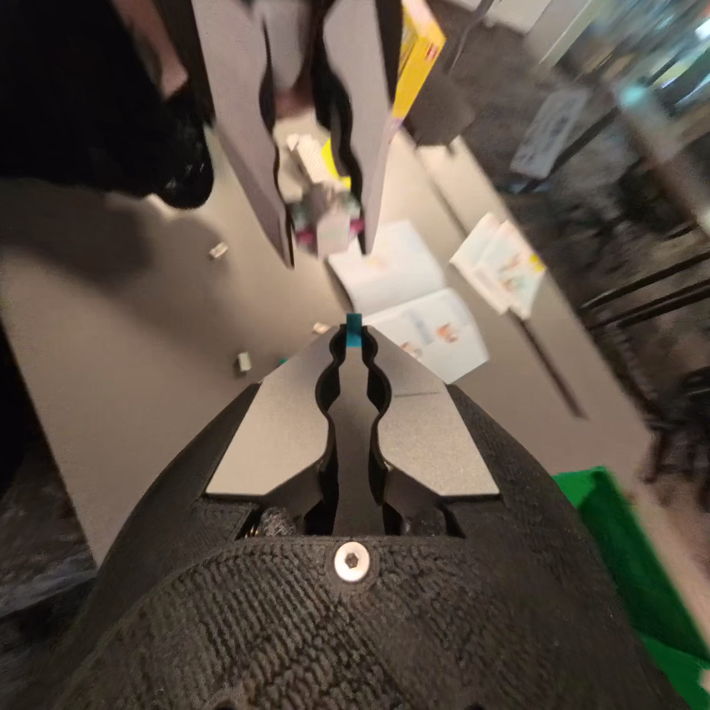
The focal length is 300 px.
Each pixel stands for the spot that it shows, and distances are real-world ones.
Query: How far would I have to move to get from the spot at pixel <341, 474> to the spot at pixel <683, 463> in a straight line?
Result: Approximately 2.844 m
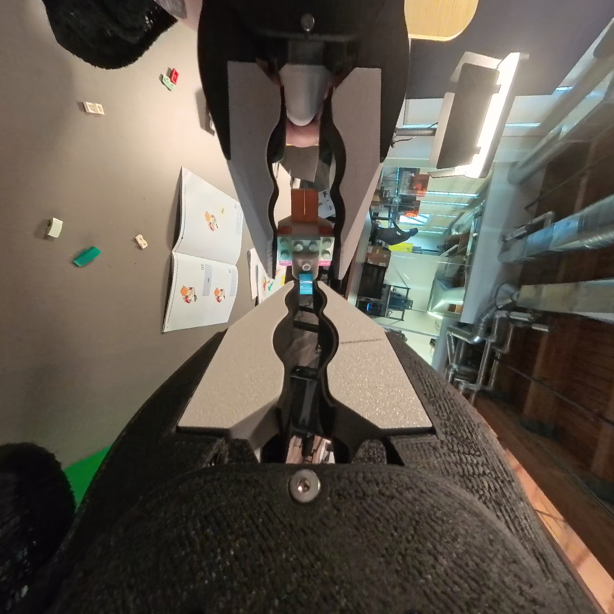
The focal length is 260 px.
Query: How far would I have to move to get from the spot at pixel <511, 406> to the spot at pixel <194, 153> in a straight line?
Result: Approximately 5.597 m
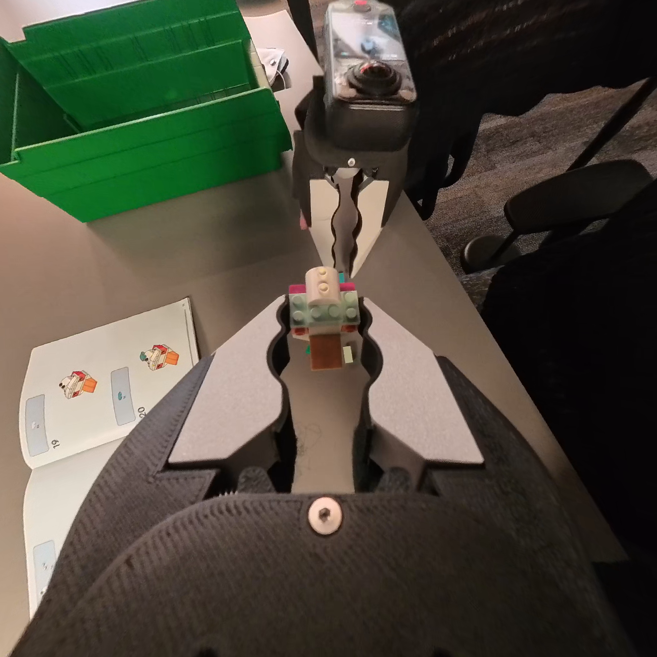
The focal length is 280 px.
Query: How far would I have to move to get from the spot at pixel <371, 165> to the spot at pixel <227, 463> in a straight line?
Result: Approximately 0.229 m
